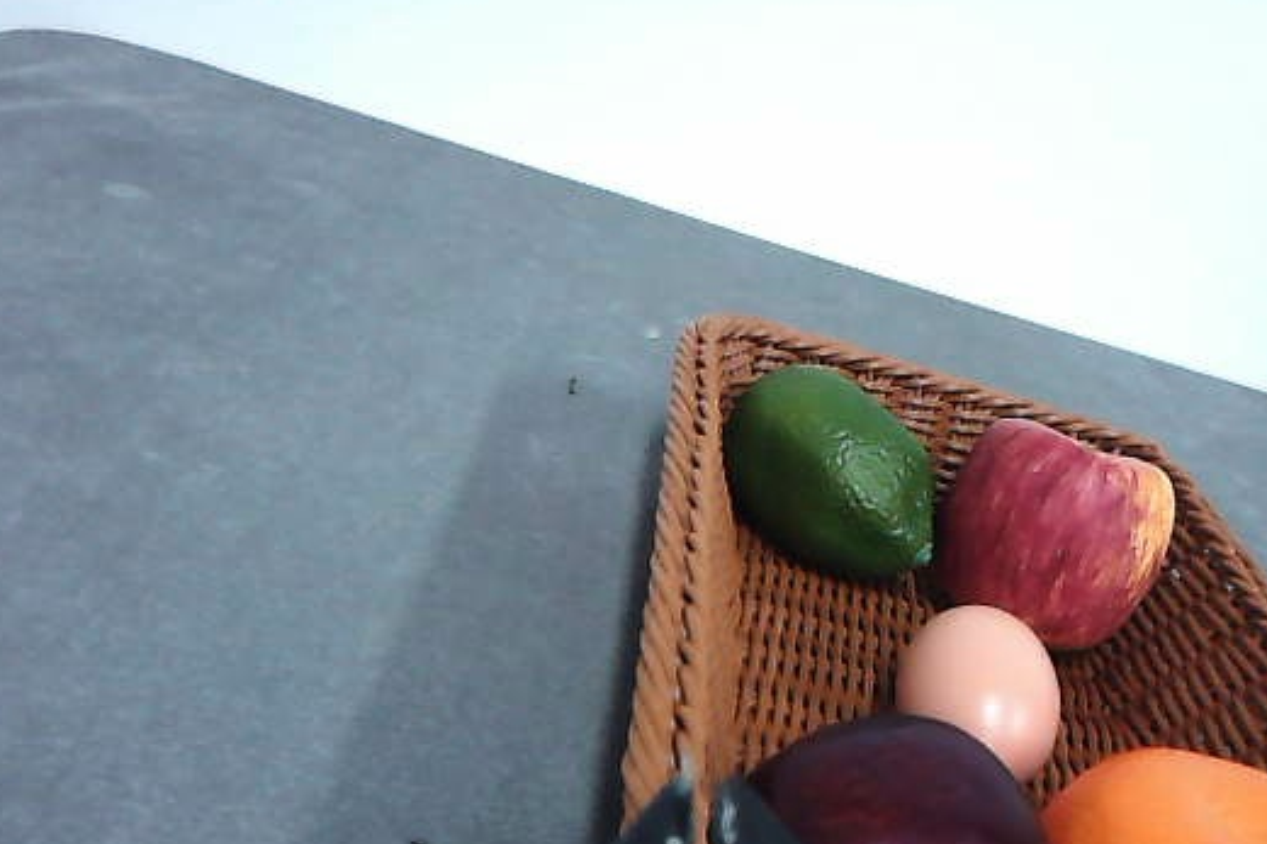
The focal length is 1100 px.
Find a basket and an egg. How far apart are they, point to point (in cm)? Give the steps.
Basket: pixel (767, 648), depth ~ 33.5 cm
Egg: pixel (978, 672), depth ~ 29.1 cm
Offset across the image ~ 5.4 cm
Depth offset = 33.5 - 29.1 = 4.4 cm
Distance = sqrt(offset across the image**2 + depth offset**2) = sqrt(5.4**2 + 4.4**2) = 7.0 cm
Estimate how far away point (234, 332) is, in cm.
41.4
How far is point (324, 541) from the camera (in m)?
0.331
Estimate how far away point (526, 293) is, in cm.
52.6
